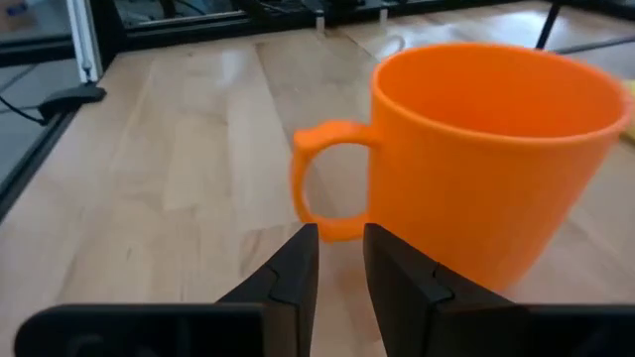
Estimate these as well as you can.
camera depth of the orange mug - 15.3 cm.
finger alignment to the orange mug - Right 7.7 cm, then up 2.8 cm.
